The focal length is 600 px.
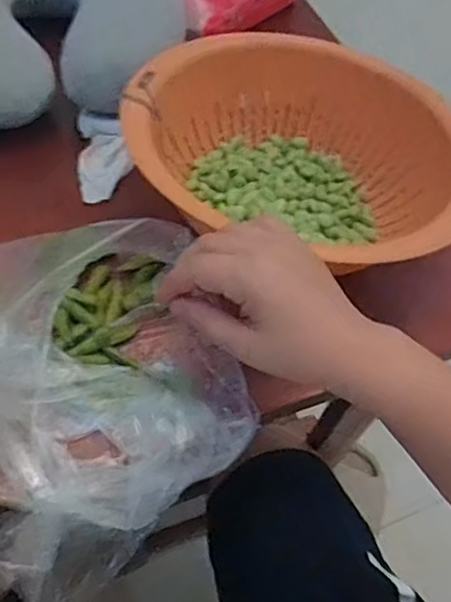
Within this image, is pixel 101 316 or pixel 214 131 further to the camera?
pixel 214 131

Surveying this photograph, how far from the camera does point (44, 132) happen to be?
570 millimetres

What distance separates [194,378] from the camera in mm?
432

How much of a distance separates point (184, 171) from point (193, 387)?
0.203m

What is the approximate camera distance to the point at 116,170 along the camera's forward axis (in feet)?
1.742

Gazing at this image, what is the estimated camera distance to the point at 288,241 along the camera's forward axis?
0.361 metres

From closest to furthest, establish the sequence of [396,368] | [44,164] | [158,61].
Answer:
[396,368], [158,61], [44,164]

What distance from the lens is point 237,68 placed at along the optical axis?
0.524 m

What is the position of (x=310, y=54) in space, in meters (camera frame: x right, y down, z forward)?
(0.070, -0.205, 0.518)

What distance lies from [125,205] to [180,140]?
0.248ft

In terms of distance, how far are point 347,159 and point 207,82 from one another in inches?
5.78

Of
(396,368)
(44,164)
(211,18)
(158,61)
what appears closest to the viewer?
(396,368)

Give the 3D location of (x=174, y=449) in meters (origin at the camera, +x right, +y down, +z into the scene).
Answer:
(-0.034, 0.098, 0.395)

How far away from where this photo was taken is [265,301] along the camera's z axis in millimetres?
333

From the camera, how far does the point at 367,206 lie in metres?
0.539

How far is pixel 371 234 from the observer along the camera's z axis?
51.6 cm

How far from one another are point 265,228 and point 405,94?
0.716 feet

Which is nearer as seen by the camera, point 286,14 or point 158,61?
point 158,61

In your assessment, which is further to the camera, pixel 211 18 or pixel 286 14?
pixel 286 14

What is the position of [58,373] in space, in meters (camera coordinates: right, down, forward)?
(-0.116, 0.050, 0.408)

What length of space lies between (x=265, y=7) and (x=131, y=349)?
0.417m

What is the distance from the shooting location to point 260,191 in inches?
20.15

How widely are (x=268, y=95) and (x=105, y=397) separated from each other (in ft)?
1.010
